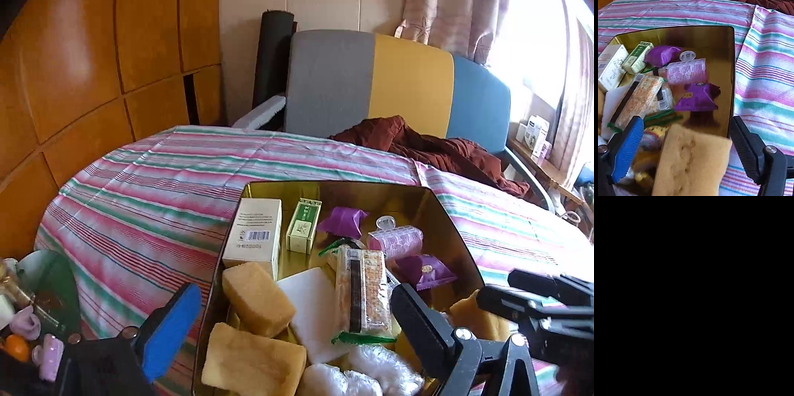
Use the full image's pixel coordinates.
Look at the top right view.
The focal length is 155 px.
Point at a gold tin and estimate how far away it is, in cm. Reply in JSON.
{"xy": [689, 36], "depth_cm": 30.1}
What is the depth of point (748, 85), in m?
0.249
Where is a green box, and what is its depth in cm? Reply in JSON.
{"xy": [637, 58], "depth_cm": 29.7}
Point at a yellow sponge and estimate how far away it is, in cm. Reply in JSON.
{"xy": [692, 167], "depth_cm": 11.4}
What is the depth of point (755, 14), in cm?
35.3
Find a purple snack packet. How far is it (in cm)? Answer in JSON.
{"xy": [697, 98], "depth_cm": 20.3}
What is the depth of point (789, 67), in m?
0.239
